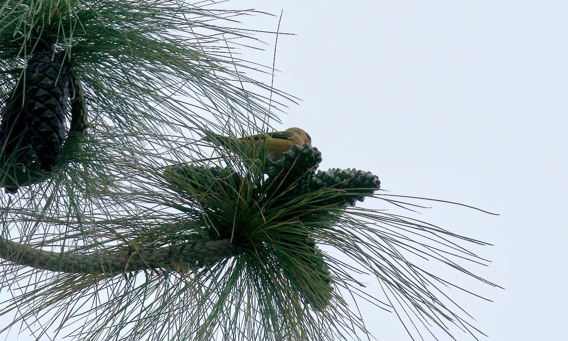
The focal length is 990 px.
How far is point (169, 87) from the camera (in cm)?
100.0
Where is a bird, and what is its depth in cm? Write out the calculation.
Pixel: (266, 142)
Endpoints: (201, 139), (310, 141)
Span in pixels = √((310 − 201)² + (141 − 139)²) = 109 px
Physical span ≈ 13.0 cm
Distance from the camera = focal length × physical span / span in pixels = 990 × 13.0 / 109 = 118.1 cm
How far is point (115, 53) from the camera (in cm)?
99.3
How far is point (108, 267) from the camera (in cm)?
102.9
